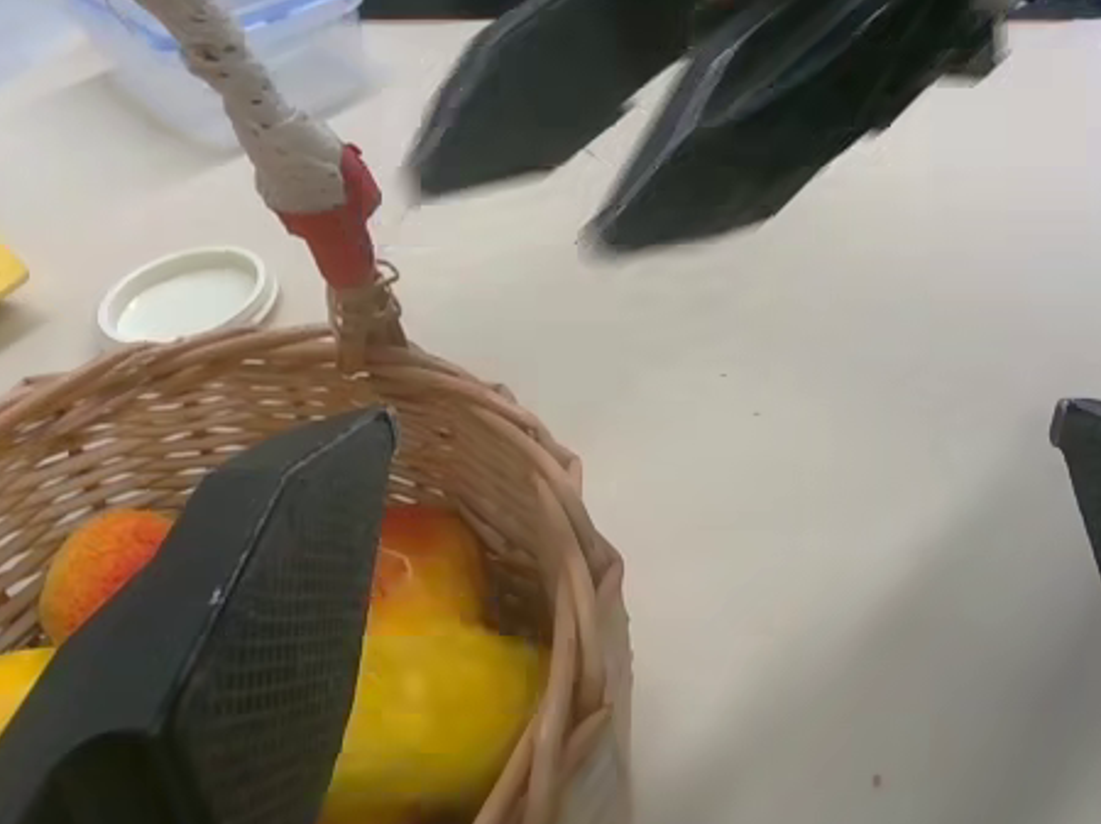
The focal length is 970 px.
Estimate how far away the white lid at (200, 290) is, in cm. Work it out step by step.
True size ≈ 8.8 cm
Opposite edges: (99, 311), (274, 276)
Size in pixels = sqrt((274 - 99)^2 + (311 - 276)^2) = 178 px
Depth = focal length * true size / size in pixels = 970 * 8.8 / 178 = 48.0 cm
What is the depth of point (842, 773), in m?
0.266
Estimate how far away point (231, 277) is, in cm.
50.2
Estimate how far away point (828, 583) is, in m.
0.318
